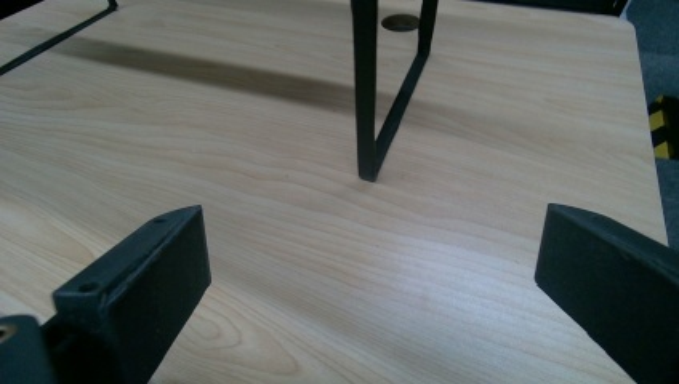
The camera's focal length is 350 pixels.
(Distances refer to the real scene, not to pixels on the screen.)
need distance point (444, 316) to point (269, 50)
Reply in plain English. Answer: The distance from point (444, 316) to point (269, 50) is 33.2 cm.
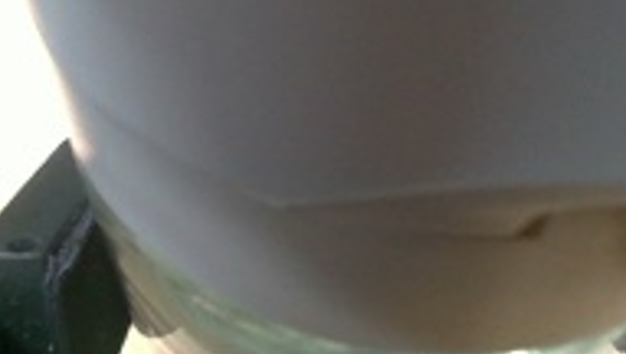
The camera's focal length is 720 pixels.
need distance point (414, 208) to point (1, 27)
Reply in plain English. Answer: The distance from point (414, 208) to point (1, 27) is 15.5 cm.
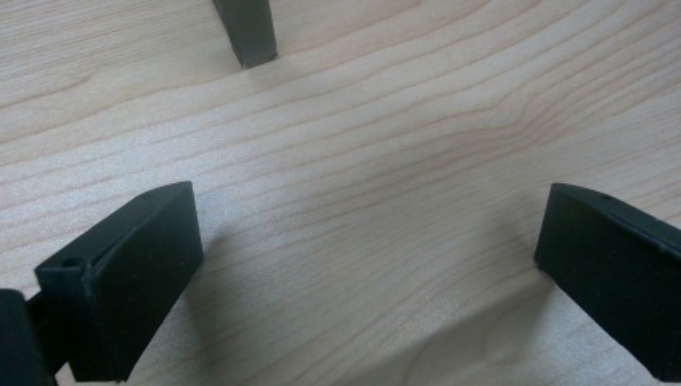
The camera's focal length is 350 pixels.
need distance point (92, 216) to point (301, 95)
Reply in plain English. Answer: The distance from point (92, 216) to point (301, 95) is 8.3 cm.
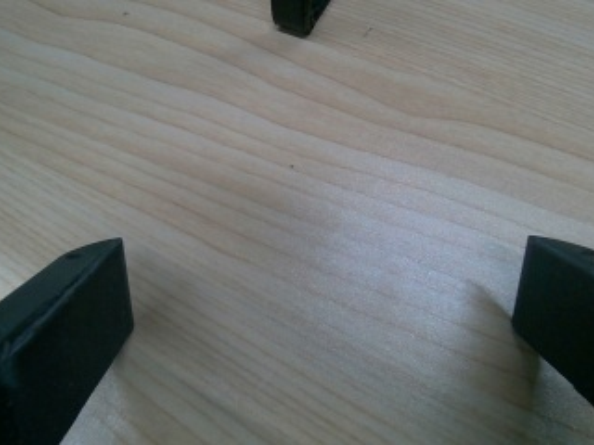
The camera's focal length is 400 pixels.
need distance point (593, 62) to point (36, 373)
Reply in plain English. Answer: The distance from point (593, 62) to point (36, 373) is 21.6 cm.
